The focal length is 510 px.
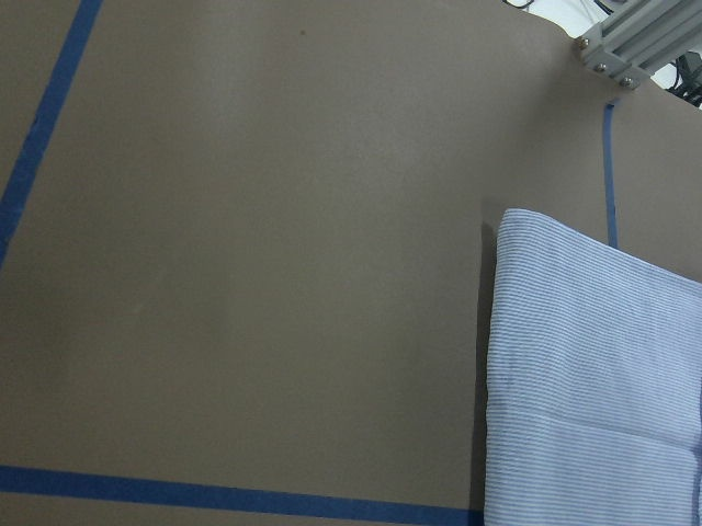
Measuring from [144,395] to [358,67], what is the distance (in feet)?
0.803

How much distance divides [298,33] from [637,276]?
1.031 ft

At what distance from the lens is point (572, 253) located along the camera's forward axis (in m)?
0.369

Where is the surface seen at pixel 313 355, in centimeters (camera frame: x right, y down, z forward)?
(-2.1, 4.9, 27.8)

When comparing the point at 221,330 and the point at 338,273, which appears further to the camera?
the point at 338,273

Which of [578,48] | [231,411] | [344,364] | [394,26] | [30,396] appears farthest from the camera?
[578,48]

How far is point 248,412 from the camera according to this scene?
10.09 inches

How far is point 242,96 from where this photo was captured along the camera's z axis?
303 millimetres

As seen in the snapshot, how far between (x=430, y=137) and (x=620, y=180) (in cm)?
18.8

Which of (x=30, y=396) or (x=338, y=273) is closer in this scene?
(x=30, y=396)

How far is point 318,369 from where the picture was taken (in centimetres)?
27.7

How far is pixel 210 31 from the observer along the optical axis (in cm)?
30.6

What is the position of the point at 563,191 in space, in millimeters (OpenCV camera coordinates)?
(165, -59, 398)

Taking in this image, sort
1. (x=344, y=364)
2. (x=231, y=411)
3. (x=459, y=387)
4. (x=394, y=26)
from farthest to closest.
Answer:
(x=394, y=26)
(x=459, y=387)
(x=344, y=364)
(x=231, y=411)

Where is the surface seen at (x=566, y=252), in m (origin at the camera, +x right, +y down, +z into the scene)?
(0.154, -0.010, 0.366)

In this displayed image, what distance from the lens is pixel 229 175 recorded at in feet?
0.939

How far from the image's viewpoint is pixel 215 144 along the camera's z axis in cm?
28.8

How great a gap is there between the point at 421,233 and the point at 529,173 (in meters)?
0.117

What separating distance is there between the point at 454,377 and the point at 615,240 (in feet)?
0.651

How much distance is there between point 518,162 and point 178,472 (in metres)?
0.309

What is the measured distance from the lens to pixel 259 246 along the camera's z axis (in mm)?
282

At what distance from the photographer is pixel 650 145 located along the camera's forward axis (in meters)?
0.463

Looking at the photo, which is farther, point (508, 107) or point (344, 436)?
point (508, 107)
